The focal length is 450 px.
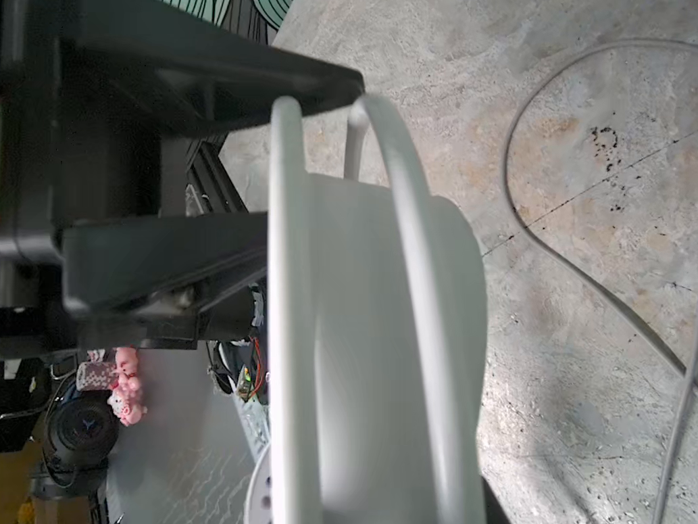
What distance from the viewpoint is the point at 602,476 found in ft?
0.859

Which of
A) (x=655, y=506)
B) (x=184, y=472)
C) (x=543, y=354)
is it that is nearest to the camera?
(x=655, y=506)

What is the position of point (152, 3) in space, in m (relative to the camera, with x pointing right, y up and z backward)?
(-0.049, 0.062, -0.118)

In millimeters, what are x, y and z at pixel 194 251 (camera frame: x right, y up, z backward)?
(-39, 3, -122)

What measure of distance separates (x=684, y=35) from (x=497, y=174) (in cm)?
13.9

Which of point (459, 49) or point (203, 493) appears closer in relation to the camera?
point (459, 49)

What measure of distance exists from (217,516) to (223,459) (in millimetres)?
57

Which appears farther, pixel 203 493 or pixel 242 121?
pixel 203 493

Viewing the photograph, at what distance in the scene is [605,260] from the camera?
27.4cm

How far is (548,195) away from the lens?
12.07 inches

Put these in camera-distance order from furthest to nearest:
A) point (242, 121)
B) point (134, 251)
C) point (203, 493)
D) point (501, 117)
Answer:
point (203, 493) > point (501, 117) > point (242, 121) > point (134, 251)

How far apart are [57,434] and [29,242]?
749 mm

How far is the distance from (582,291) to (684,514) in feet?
0.397

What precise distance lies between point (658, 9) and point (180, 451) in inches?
26.26

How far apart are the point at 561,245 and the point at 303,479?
277 mm

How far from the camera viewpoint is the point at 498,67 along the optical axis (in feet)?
1.152

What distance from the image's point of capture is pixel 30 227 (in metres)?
0.113

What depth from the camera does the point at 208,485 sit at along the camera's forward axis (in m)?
0.564

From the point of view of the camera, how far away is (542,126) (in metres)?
0.317

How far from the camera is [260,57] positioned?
12.4cm

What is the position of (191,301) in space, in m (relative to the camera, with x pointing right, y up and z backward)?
(-0.046, -0.011, -0.142)

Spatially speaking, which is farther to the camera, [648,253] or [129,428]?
[129,428]

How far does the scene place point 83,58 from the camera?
119 millimetres
